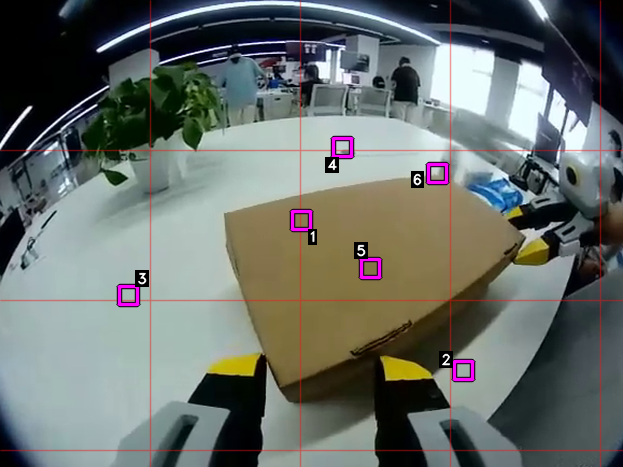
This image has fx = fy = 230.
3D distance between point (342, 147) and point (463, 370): 61.0 cm.
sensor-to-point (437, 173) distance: 52.3 cm.
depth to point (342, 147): 62.6 cm.
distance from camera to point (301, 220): 18.2 cm.
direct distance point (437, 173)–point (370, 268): 51.8 cm.
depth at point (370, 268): 13.9 cm.
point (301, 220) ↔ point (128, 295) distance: 26.1 cm.
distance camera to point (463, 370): 15.6 cm.
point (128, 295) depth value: 22.5 cm.
